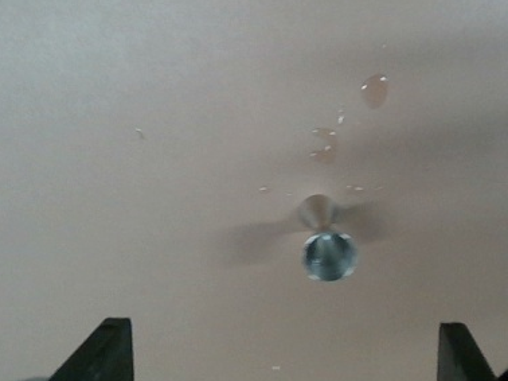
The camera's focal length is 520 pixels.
Taken left-right from the claw, the metal jigger seen at (327, 251) is located 0.018 meters right.
The metal jigger seen at (327, 251) lies ahead of the gripper tips, along the gripper axis, by 0.302 meters.
